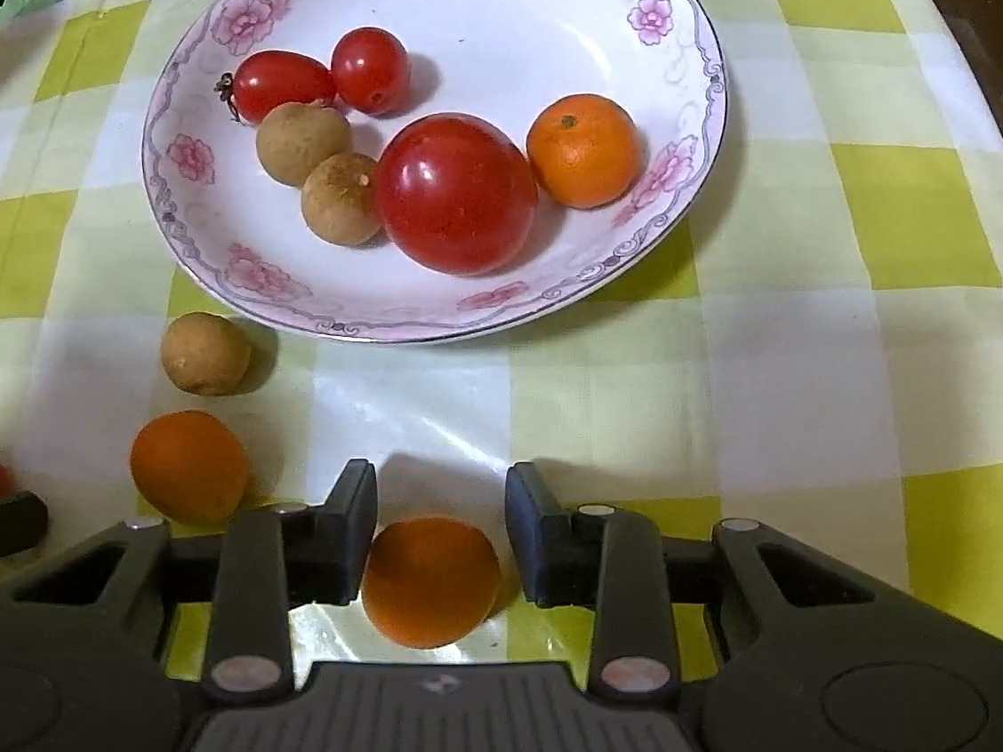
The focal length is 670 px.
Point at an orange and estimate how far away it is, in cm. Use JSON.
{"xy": [584, 146], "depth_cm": 17.1}
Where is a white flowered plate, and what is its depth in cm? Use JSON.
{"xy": [515, 5], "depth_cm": 22.5}
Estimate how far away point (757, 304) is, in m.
0.180
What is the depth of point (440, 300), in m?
0.178
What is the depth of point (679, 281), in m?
0.187
